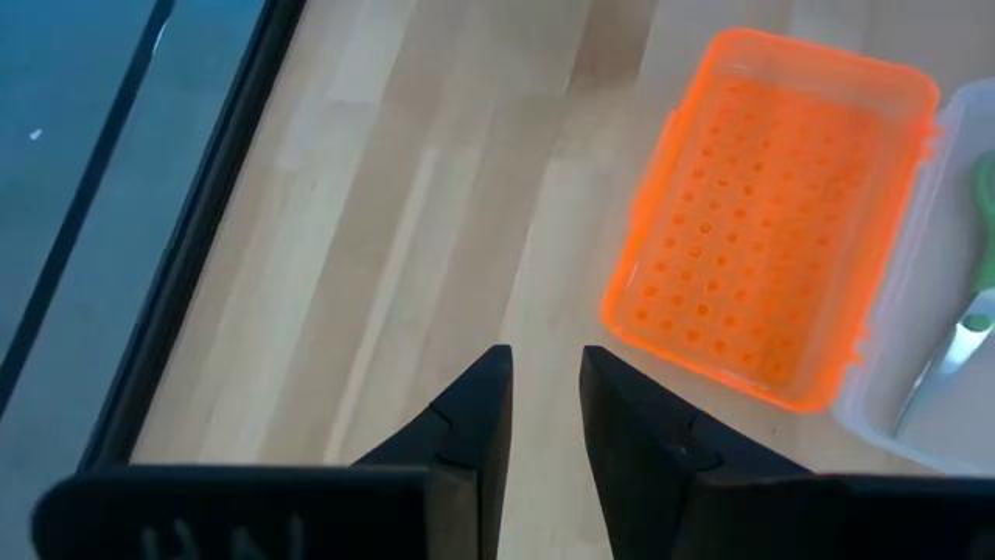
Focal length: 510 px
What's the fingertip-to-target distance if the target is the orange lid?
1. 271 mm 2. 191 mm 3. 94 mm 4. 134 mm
1
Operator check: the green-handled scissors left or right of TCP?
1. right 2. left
1
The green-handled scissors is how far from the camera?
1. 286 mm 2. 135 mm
1
